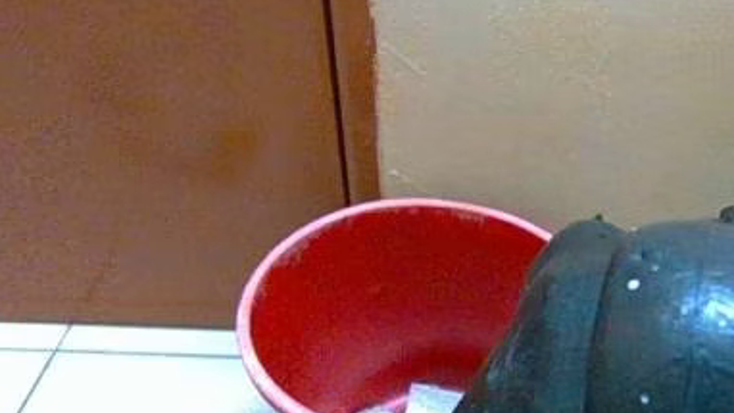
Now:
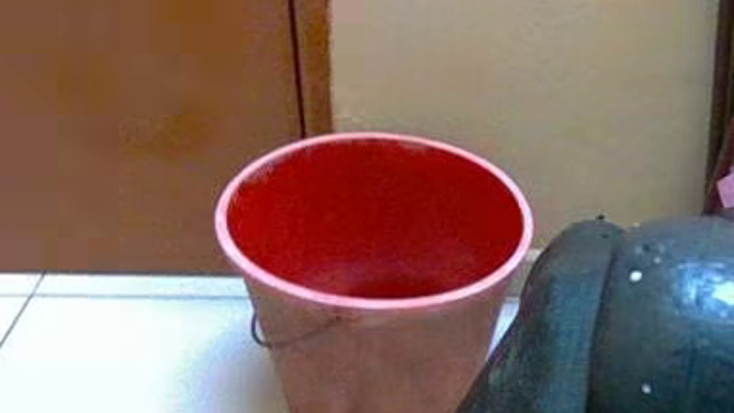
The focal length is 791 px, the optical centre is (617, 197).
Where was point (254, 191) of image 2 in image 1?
[285, 273]
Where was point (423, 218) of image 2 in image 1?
[480, 292]
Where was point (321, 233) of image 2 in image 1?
[364, 309]
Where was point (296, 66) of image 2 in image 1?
[336, 118]
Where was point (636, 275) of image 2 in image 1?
on the gripper
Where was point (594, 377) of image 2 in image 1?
on the gripper
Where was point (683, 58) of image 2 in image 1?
out of view
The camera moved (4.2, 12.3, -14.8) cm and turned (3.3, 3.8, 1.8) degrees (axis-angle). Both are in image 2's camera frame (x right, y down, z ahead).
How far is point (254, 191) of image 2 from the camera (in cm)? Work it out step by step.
In image 1: (285, 273)
Lens distortion: small
Corrected for the turn = (285, 273) rotated by (-3.3, -3.8, -1.8) degrees = (222, 334)
Shift in y = 334 - 191 = 143 px
Pixels from centre = 334 - 197 = 137 px
Depth = (focal length * move down - pixels from centre * move ahead) / shift = (791 * 12.3 - 137 * (-14.8)) / 143 = (9729.3 - (-2027.6)) / 143 = 11756.9 / 143 = 82.2 cm
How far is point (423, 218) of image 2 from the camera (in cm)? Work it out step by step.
In image 1: (480, 292)
Lens distortion: small
Corrected for the turn = (480, 292) rotated by (-3.3, -3.8, -1.8) degrees = (428, 345)
Shift in y = 345 - 218 = 127 px
Pixels from centre = 345 - 197 = 148 px
Depth = (focal length * move down - pixels from centre * move ahead) / shift = (791 * 12.3 - 148 * (-14.8)) / 127 = (9729.3 - (-2190.4)) / 127 = 11919.7 / 127 = 93.9 cm
